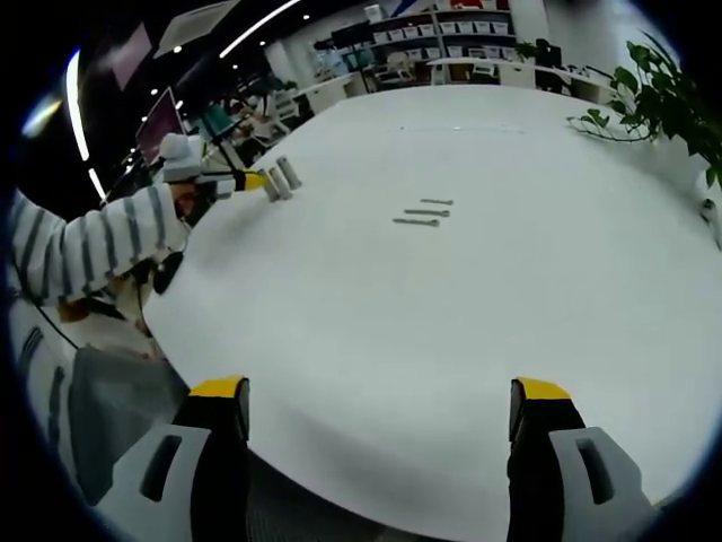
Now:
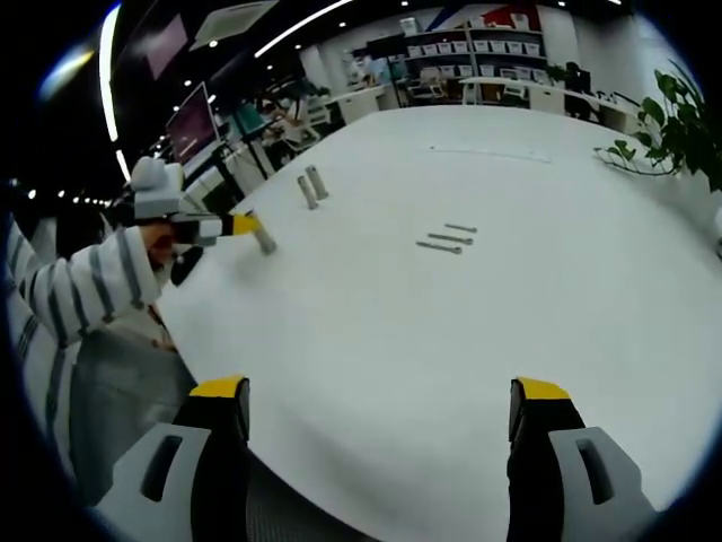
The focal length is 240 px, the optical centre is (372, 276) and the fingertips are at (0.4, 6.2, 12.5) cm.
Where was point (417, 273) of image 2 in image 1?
[396, 250]
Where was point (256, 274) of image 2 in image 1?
[237, 269]
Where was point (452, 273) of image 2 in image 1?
[431, 248]
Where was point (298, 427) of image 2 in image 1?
[300, 420]
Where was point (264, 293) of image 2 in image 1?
[247, 286]
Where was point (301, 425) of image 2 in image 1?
[303, 417]
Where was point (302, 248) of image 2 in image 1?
[280, 238]
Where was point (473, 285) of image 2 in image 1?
[453, 256]
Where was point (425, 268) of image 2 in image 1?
[402, 246]
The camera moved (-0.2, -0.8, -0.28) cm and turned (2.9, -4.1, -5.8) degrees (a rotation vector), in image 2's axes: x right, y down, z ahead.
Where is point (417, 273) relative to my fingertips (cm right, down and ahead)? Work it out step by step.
Same point in image 1: (396, 250)
Lens distortion: small
Without the rotation = (396, 250) rotated by (-2.9, 4.1, 5.8) degrees = (415, 265)
Disparity in y = 265 - 273 = -8 px, too small to triangulate
Depth by eye ~ 24.1 cm
Right of the camera ~ 4.7 cm
Down from the camera ~ -0.3 cm
From the fingertips = (right, down, depth) - fingertips = (4.7, -0.3, 24.1) - (0.4, 6.2, 12.5) = (4.3, -6.5, 11.6) cm
Between the fingers? no
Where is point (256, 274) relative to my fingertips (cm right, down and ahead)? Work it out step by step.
Same point in image 1: (237, 269)
Lens distortion: too large to triangulate
Depth by eye ~ 32.2 cm
Right of the camera ~ -16.9 cm
Down from the camera ~ -0.2 cm
From the fingertips = (right, down, depth) - fingertips = (-16.9, -0.2, 32.2) - (0.4, 6.2, 12.5) = (-17.3, -6.4, 19.7) cm
Between the fingers? no
